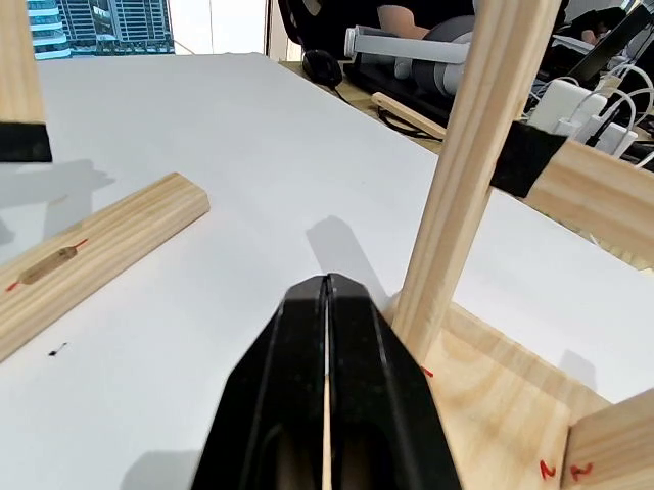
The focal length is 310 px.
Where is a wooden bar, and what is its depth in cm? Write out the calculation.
Pixel: (64, 270)
Opposite edges: (67, 229), (106, 282)
Apparent size = √((106 − 67)² + (282 − 229)²) = 66 px
Real size ≈ 4.0 cm
Depth = focal length × real size / apparent size = 310 × 4.0 / 66 = 18.8 cm
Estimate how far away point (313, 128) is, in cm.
40.5
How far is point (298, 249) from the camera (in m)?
0.246
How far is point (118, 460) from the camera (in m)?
0.135
